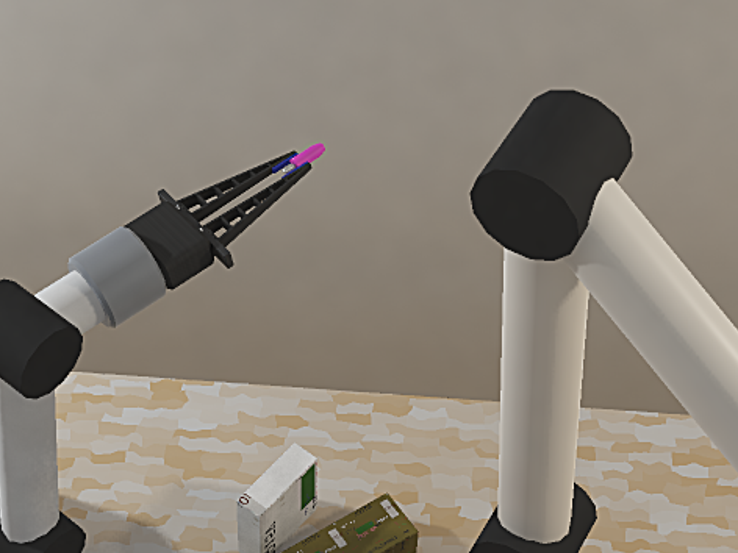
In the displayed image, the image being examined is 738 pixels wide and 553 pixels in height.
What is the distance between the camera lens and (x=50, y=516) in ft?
4.460

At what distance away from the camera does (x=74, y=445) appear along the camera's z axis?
1606mm

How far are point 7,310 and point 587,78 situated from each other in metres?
0.597

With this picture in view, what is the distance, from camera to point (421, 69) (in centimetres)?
155.7

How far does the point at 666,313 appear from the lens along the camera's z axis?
42.53 inches

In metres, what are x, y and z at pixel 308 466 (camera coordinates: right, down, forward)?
(-0.052, 0.163, 1.502)

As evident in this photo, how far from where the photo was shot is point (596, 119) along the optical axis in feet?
3.575

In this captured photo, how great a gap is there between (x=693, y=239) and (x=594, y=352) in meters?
0.203

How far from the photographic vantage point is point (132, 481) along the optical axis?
158.4cm

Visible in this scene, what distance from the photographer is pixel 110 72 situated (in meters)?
1.582

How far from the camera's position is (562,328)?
3.858ft

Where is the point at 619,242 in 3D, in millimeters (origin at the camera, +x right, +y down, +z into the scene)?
(154, -21, 1079)

